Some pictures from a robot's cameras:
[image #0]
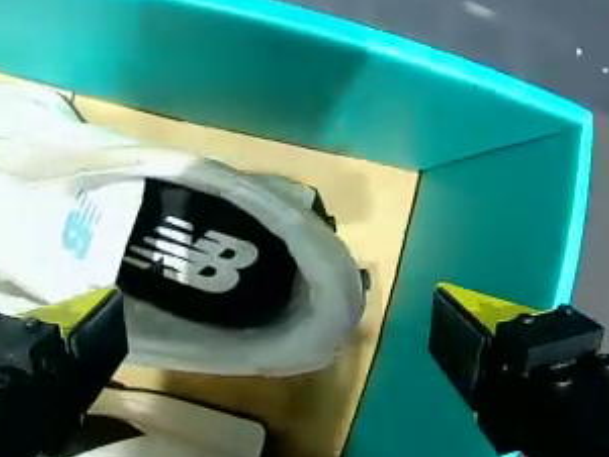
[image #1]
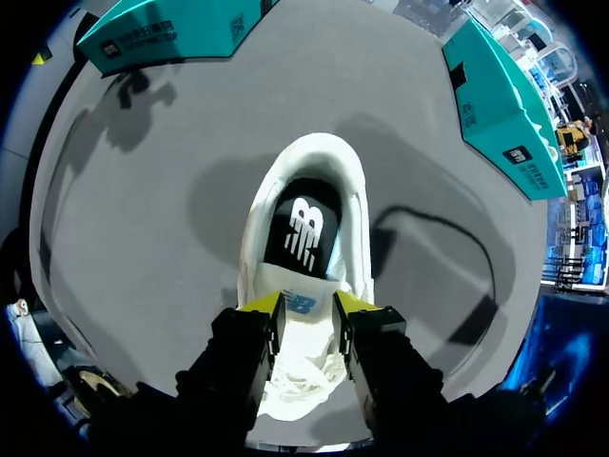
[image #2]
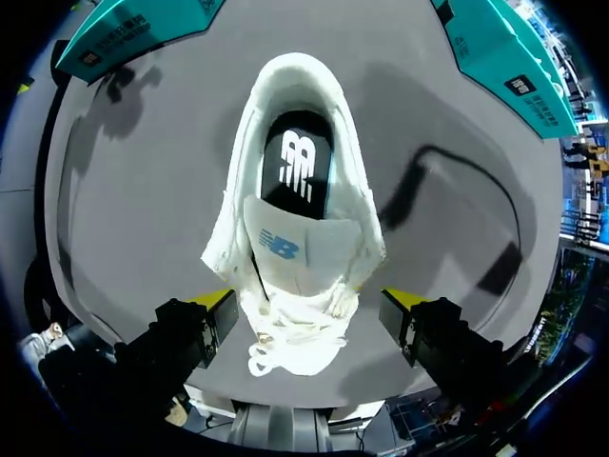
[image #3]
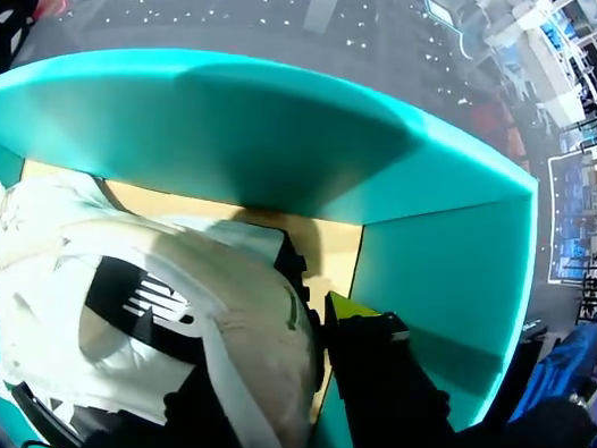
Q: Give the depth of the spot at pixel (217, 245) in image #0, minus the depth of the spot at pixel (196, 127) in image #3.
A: 13.7 centimetres
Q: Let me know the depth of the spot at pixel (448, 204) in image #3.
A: 8.3 centimetres
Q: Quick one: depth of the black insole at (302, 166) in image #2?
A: 15.8 centimetres
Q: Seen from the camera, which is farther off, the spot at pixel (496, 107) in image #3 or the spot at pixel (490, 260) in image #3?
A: the spot at pixel (496, 107) in image #3
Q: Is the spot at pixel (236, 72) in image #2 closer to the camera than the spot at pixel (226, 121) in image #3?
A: no
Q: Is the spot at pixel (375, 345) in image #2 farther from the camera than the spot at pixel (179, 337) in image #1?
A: yes
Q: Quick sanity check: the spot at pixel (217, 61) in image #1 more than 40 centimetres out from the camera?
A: no
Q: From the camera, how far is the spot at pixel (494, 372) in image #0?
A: 8.5 centimetres
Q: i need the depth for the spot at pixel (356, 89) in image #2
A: 19.2 centimetres
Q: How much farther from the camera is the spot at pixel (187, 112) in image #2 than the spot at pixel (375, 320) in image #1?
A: 10.9 centimetres
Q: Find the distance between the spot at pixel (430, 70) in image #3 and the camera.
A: 21.9 centimetres
